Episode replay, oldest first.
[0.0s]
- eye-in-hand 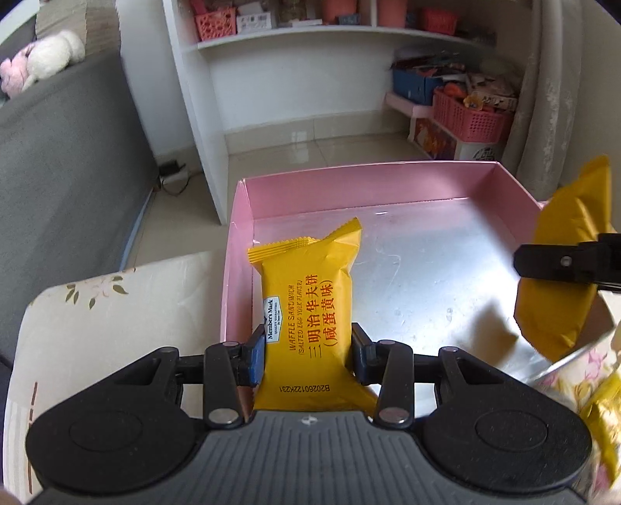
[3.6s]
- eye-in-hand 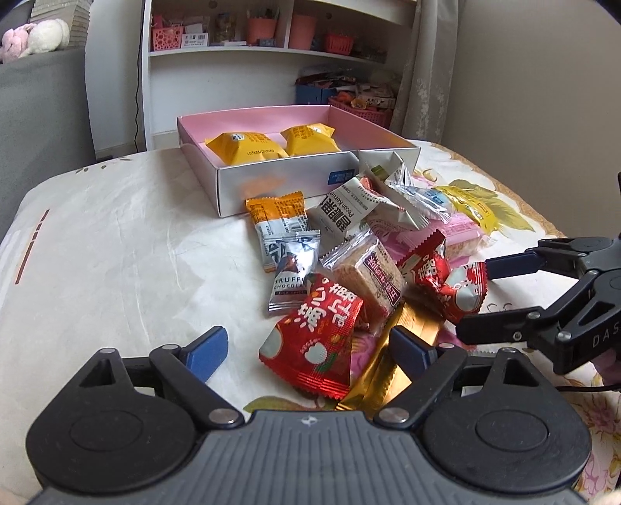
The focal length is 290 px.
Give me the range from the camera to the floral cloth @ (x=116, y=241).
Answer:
19.8 cm
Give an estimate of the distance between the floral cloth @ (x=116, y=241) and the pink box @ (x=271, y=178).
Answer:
14.2 cm
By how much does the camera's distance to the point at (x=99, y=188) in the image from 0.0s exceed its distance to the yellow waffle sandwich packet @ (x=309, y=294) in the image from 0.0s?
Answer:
37.9 cm
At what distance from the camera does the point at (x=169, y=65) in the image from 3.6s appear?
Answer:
81.3 cm
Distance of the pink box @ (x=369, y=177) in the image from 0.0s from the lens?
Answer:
23.3 cm
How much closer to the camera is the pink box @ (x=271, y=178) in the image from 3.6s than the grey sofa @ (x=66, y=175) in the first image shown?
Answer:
14.5 cm
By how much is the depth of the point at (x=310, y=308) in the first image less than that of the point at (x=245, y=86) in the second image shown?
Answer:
90.8 cm
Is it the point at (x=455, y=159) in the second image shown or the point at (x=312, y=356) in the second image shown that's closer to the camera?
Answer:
the point at (x=312, y=356) in the second image shown
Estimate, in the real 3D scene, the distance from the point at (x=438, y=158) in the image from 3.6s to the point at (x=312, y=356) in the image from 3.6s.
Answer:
47.1 cm
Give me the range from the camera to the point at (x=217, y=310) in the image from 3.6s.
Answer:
17.0 cm
